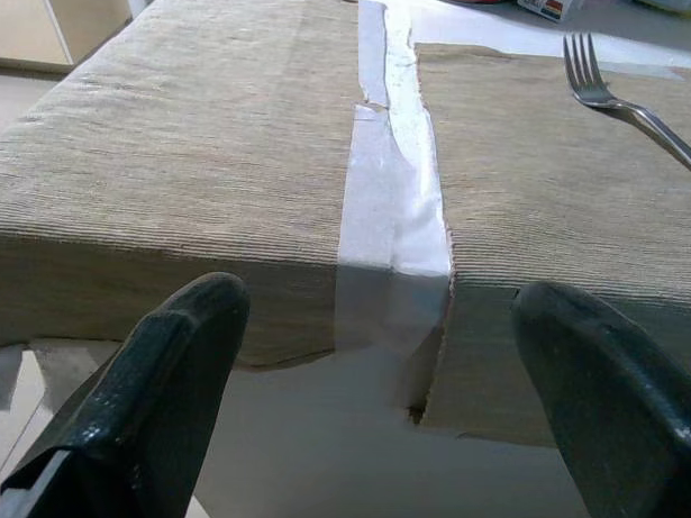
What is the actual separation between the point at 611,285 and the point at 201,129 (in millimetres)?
207

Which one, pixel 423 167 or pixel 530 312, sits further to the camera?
pixel 423 167

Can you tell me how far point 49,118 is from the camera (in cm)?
23.7

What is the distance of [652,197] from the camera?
0.723 ft

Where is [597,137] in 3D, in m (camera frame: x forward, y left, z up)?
(0.257, -0.144, 0.069)

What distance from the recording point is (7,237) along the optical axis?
0.596 ft

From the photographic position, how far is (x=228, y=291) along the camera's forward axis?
9.1 cm

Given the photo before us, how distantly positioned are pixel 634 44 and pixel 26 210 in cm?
44.0

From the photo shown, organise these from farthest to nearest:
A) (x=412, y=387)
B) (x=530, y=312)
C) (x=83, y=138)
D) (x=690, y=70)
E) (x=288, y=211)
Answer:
(x=690, y=70), (x=412, y=387), (x=83, y=138), (x=288, y=211), (x=530, y=312)

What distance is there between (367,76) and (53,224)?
0.20 metres

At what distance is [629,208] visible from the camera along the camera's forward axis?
8.38 inches

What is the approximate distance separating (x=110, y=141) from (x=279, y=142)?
0.08 metres

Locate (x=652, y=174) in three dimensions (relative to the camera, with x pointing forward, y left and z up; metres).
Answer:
(0.234, -0.160, 0.044)

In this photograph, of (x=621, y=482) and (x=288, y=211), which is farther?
(x=288, y=211)

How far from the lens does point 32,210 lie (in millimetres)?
187

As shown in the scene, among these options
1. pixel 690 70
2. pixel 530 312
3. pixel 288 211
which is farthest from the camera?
pixel 690 70

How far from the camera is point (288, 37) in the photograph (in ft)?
1.08

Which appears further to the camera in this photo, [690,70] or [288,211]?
[690,70]

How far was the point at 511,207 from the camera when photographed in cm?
20.8

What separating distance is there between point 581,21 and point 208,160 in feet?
1.20

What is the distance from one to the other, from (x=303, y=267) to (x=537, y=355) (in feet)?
0.35

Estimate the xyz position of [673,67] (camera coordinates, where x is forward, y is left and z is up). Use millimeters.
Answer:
(332, -242, 141)

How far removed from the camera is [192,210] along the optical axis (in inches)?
7.59
